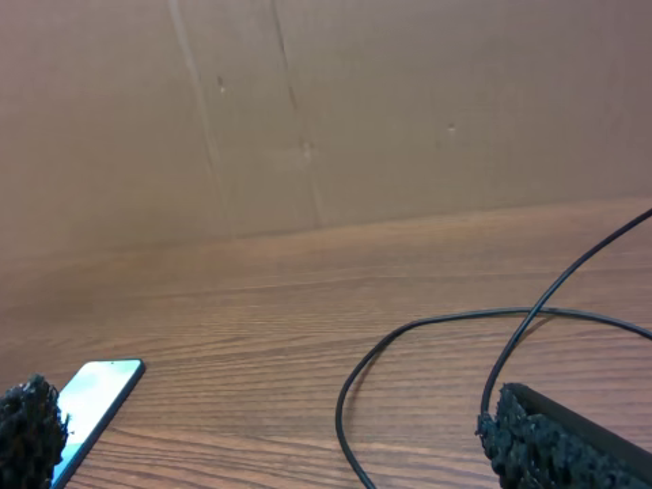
Along the tool's pointing axis, how far past the tip is the phone at 93,395? Tell me briefly. Answer: About 24.1 centimetres.
is the gripper right of the phone at 93,395
(yes/no) Answer: yes
